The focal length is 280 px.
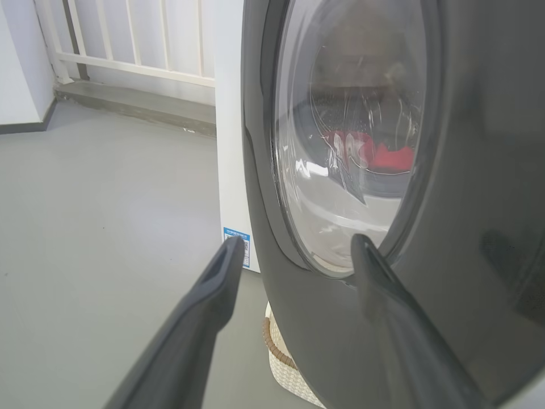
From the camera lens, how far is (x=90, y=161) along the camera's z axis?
1065 mm

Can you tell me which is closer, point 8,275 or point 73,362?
point 73,362

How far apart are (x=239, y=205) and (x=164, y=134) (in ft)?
2.666

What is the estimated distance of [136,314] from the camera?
0.611 m

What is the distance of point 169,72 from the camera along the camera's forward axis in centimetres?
110.6

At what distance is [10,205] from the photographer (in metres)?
0.876

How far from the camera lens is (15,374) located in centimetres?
50.1

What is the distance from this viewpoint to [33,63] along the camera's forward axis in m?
1.072

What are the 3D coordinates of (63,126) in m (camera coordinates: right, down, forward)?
(-0.905, -0.339, 1.231)

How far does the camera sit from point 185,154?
1124 mm

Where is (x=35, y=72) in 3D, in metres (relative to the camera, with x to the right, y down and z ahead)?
(-0.924, -0.516, 1.089)

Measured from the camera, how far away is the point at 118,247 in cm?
76.9

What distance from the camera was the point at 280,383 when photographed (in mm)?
476

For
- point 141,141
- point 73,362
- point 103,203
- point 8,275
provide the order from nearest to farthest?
point 73,362, point 8,275, point 103,203, point 141,141

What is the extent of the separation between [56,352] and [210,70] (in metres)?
0.975

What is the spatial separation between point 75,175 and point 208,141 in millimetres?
494

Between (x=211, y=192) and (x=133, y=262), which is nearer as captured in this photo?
(x=133, y=262)

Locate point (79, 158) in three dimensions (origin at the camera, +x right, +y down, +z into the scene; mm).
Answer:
(-727, -172, 1076)

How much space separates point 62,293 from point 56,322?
78mm

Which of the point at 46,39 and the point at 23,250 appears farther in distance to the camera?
the point at 46,39

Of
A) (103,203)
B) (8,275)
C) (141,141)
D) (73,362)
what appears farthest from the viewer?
(141,141)

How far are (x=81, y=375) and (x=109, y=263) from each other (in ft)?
0.904

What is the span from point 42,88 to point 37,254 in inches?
31.45
